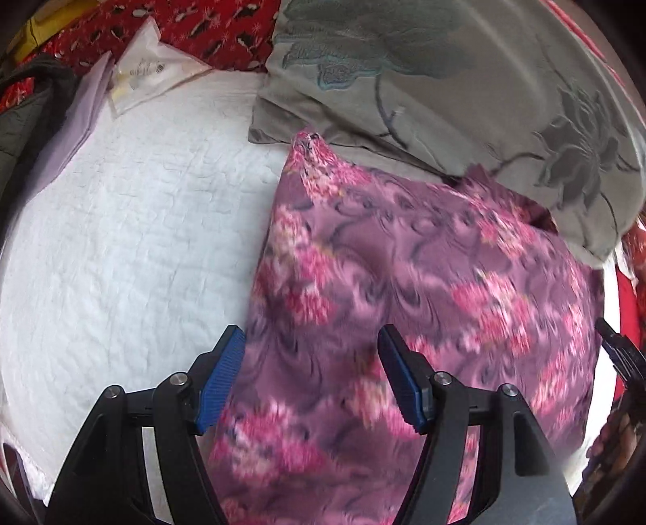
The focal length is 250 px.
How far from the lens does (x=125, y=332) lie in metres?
0.13

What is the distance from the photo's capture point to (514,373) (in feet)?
0.40

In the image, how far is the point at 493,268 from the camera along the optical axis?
0.477 ft

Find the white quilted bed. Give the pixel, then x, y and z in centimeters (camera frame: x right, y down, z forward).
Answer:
[141, 242], at (-13.2, -2.0, 15.3)

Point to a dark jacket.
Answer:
(24,113)

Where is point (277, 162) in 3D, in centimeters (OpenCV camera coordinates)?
(-3.1, -8.7, 19.0)

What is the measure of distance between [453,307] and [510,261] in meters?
0.07

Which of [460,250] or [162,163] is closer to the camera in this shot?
[460,250]

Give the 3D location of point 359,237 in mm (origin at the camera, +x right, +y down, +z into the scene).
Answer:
(25, -18, 142)

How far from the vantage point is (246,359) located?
12.2 cm

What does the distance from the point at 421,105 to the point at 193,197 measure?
19.3 centimetres

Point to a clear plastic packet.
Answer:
(149,72)

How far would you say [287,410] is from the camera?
0.372 ft

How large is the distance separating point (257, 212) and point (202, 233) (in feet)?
0.14

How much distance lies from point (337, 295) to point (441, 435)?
0.298 feet

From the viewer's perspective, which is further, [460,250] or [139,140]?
[139,140]

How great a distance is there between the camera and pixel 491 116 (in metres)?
0.14

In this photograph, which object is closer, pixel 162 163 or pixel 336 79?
pixel 336 79

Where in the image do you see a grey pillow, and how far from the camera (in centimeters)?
(444, 81), 13.2 centimeters

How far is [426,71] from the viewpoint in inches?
5.15

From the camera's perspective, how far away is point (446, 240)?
0.15 m
